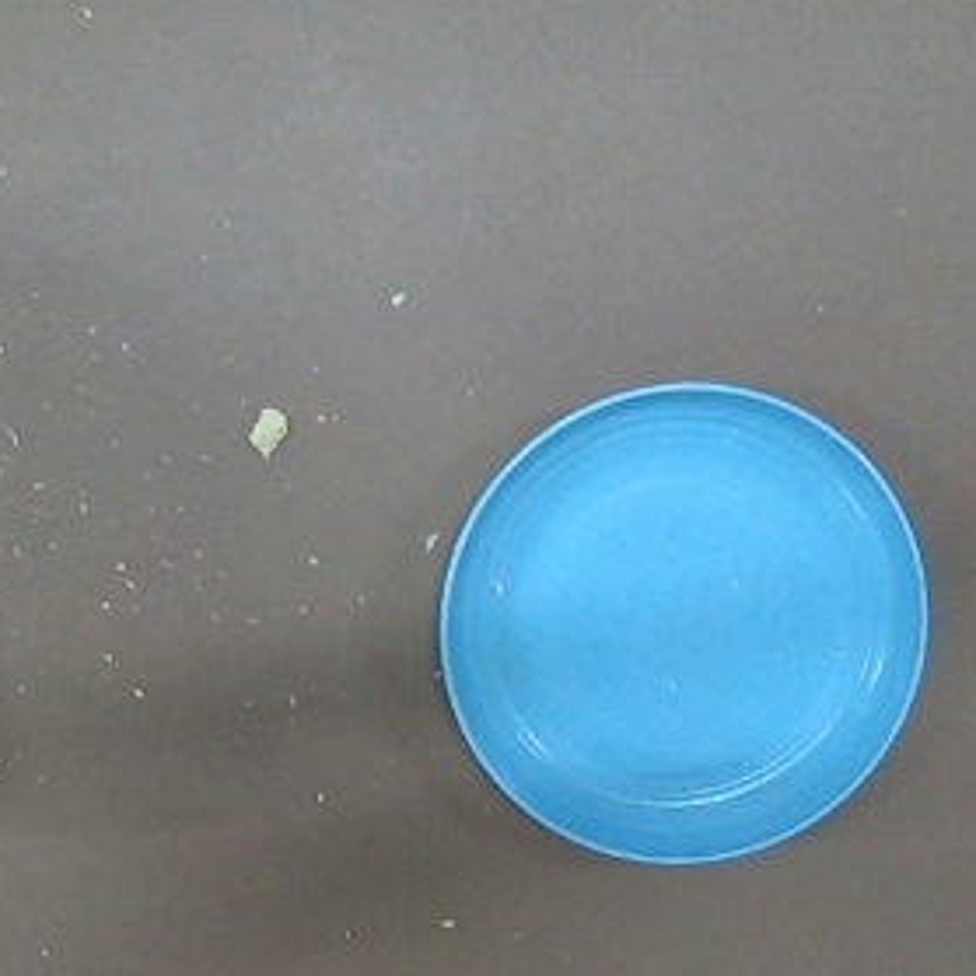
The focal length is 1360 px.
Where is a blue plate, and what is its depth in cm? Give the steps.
Location: (683, 624)
Edges: (442, 624), (925, 624)
Apparent span = 925 - 442 = 483 px
Real span ≈ 19.7 cm
Distance = focal length * real span / apparent span = 1360 * 19.7 / 483 = 55.5 cm
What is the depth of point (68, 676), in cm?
57.1
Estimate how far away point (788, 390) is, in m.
0.56
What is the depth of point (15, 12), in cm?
53.2
